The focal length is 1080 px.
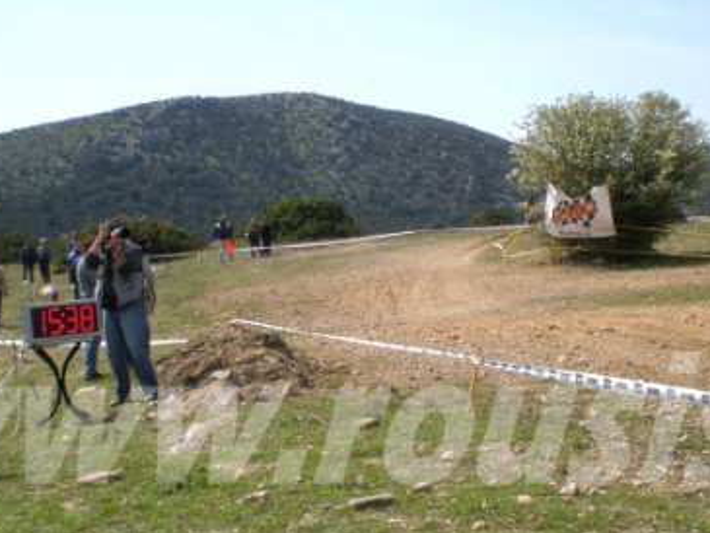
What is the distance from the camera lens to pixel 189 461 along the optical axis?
8673mm

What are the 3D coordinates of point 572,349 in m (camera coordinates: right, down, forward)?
(2.29, 0.87, 11.25)

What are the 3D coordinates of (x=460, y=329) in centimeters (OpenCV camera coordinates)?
(136, 82, 1393)

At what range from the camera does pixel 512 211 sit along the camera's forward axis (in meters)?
61.8

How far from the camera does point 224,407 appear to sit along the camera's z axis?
10.0 meters

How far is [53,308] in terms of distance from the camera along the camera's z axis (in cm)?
1123

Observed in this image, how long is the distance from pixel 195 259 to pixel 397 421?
33.0m

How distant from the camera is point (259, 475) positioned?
802 cm

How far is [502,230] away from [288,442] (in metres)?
29.9

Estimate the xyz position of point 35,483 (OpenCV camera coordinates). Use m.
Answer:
(-2.56, 1.75, 8.79)

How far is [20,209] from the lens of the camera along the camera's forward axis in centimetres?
8115

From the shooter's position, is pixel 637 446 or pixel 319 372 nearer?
pixel 637 446

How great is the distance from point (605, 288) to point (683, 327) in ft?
22.9

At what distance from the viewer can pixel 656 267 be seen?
22.3m

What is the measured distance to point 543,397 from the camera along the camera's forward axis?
29.7 ft

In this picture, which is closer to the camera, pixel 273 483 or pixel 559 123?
pixel 273 483

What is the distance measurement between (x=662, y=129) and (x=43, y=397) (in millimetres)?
16894

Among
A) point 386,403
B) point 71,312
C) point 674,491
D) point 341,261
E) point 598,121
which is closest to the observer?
point 674,491

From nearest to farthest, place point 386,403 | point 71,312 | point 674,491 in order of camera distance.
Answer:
point 674,491, point 386,403, point 71,312

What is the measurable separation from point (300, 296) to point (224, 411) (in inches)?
484

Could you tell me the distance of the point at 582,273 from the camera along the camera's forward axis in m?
22.8

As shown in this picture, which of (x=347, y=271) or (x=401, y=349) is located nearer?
(x=401, y=349)

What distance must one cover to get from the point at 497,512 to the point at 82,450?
448 cm
